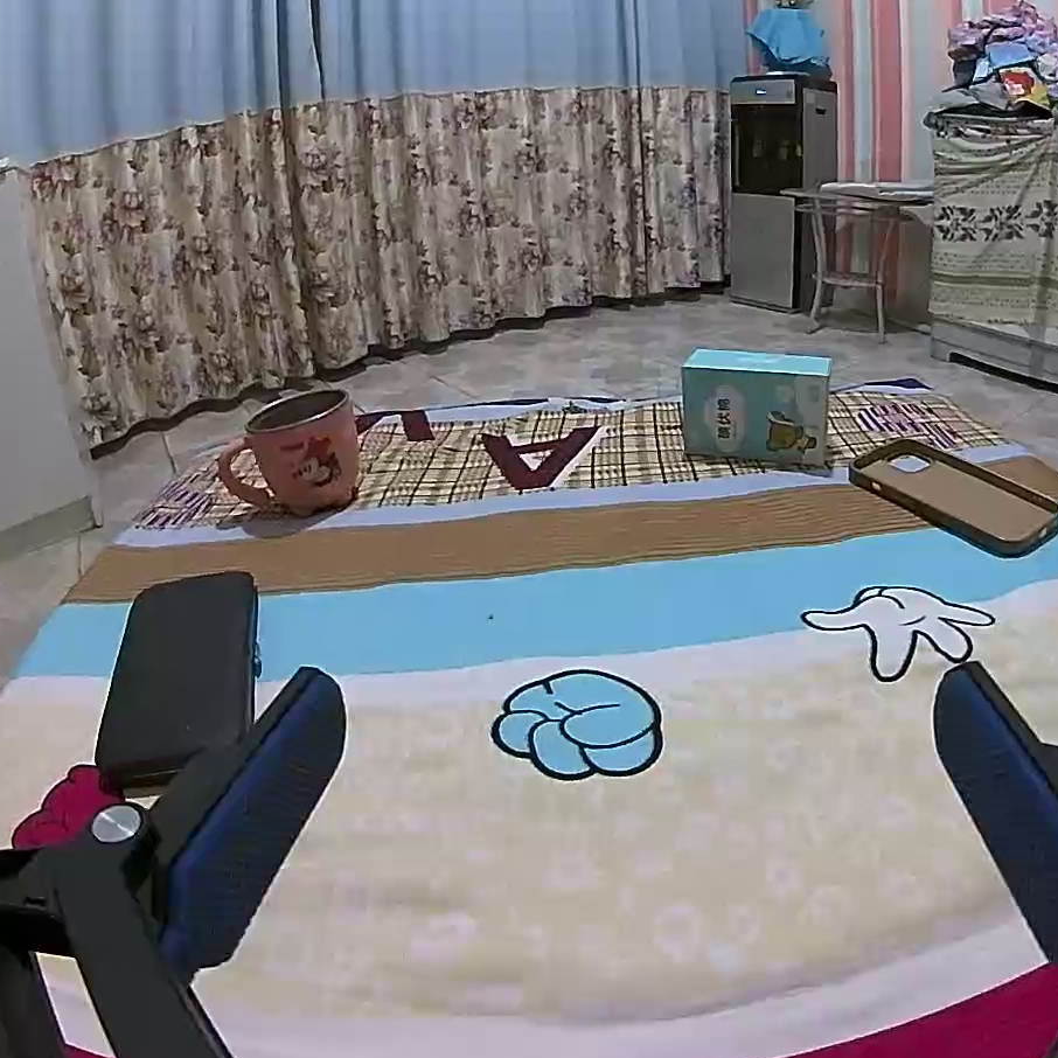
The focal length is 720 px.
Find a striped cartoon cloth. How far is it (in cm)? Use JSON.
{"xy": [637, 851], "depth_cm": 23.1}
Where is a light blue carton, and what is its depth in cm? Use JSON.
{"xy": [756, 408], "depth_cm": 51.7}
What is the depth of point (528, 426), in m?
0.601
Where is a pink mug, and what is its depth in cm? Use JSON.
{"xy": [300, 451], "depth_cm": 44.4}
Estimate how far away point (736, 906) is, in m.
0.207
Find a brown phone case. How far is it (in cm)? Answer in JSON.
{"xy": [958, 495], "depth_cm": 45.9}
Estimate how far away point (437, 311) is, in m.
2.579
